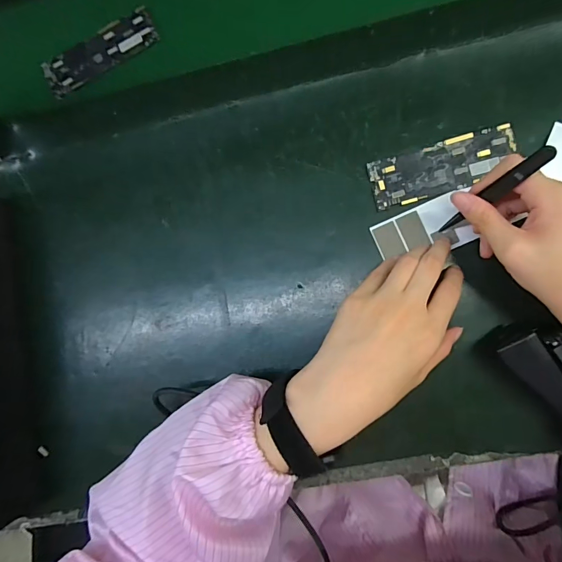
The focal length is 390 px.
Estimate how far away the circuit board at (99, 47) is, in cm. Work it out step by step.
Opposite edges: (47, 84), (153, 22)
True size across the line of sight: about 12.4 cm
Apparent size = sqrt((153 - 47)^2 + (84 - 22)^2) = 123 px
Distance = focal length * true size / apparent size = 390 * 12.4 / 123 = 39.3 cm
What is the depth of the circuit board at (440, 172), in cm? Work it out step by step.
Opposite edges: (371, 189), (516, 145)
True size across the line of sight: about 13.0 cm
Apparent size = sqrt((516 - 371)^2 + (189 - 145)^2) = 152 px
Distance = focal length * true size / apparent size = 390 * 13.0 / 152 = 33.4 cm
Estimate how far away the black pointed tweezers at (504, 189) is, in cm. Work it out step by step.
Opposite edges: (439, 232), (556, 148)
True size across the line of sight: about 10.4 cm
Apparent size = sqrt((556 - 439)^2 + (232 - 148)^2) = 144 px
Distance = focal length * true size / apparent size = 390 * 10.4 / 144 = 28.2 cm
